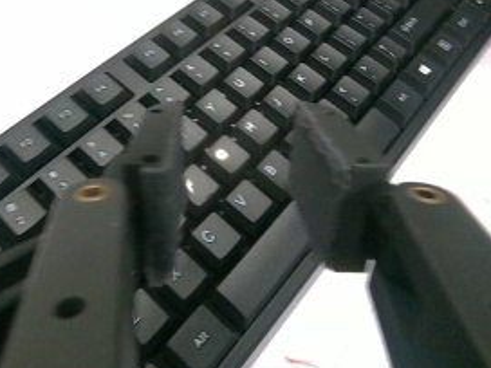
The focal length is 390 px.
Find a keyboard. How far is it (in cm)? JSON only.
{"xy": [352, 33], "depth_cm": 19.6}
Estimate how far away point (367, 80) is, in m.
0.185
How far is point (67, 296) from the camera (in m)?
0.055
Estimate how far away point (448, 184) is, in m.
0.184
